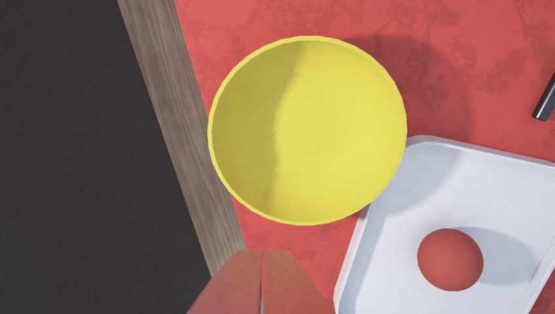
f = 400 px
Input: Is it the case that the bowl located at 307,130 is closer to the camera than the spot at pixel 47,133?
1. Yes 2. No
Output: 1.
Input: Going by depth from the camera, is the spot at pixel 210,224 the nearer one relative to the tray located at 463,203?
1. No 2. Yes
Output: 1.
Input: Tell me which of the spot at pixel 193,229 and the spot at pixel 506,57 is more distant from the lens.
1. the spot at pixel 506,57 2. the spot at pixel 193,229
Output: 2.
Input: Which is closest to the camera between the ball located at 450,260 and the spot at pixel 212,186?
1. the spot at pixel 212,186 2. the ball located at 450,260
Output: 2.
